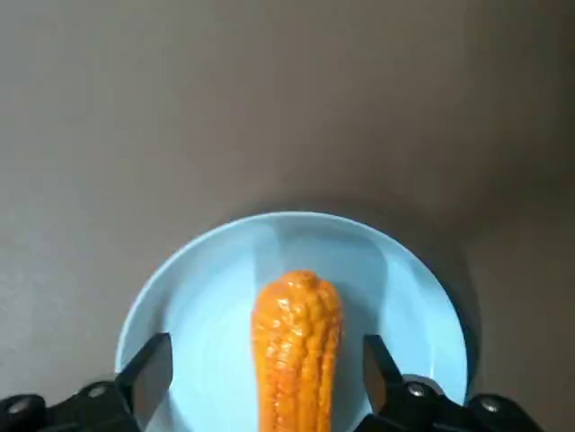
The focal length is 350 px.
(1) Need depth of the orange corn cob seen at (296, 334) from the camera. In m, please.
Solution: ~0.154 metres
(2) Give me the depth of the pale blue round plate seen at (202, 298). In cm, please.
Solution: ~19.1 centimetres
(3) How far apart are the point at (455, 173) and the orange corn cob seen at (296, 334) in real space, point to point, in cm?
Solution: ~12.1 centimetres
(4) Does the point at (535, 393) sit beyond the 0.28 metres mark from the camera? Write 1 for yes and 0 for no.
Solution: 0
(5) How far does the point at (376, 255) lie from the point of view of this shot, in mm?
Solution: ~188 millimetres
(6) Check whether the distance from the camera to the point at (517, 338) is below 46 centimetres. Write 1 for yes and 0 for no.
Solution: 1
